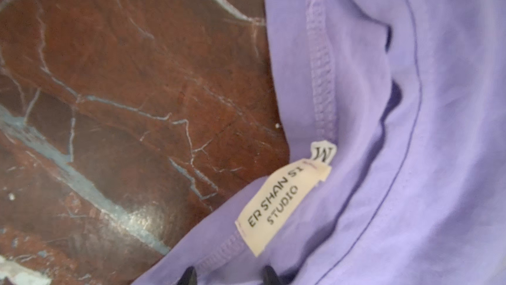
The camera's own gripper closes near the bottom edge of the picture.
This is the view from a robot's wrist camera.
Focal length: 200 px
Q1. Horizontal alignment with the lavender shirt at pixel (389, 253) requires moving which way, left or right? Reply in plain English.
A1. Easy: right.

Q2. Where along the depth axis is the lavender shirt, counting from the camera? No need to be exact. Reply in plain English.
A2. 10 centimetres or so.

